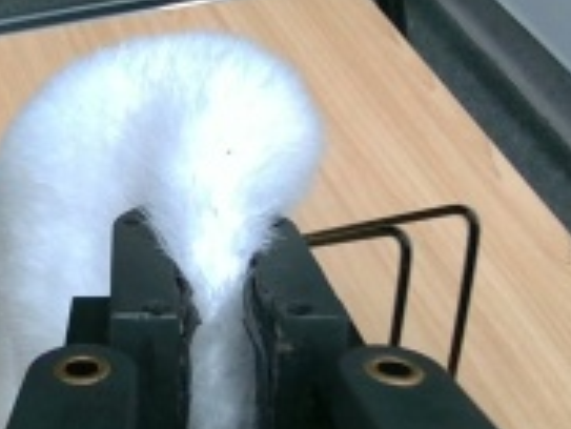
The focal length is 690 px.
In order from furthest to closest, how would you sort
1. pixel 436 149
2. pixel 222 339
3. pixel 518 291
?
1. pixel 436 149
2. pixel 518 291
3. pixel 222 339

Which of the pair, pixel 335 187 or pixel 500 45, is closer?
pixel 335 187

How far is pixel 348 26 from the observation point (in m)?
0.559

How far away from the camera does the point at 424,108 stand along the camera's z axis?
527mm

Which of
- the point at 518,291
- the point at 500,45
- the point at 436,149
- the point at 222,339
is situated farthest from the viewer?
the point at 500,45

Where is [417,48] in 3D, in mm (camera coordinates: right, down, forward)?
(281, -367, 1612)

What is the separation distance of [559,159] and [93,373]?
61.09 inches

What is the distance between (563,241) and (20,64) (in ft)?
1.231

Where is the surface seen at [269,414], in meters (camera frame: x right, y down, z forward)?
(-0.002, 0.024, 0.083)

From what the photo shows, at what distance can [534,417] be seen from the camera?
0.402 metres

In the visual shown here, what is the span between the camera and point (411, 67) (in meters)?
0.550

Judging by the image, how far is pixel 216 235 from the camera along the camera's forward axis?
0.347 feet

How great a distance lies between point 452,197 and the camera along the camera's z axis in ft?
1.582

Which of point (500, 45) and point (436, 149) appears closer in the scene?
point (436, 149)

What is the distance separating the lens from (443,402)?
68 millimetres

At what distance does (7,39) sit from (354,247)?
273 millimetres

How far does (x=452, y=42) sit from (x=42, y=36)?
1332 millimetres

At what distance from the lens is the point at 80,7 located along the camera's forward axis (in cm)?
139.8

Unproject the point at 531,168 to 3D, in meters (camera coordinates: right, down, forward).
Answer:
(0.470, -0.090, 1.477)

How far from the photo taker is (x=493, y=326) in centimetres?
43.0

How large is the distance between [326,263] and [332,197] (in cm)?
5.1

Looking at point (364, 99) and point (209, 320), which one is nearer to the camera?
point (209, 320)

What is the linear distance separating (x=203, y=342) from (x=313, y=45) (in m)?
0.466
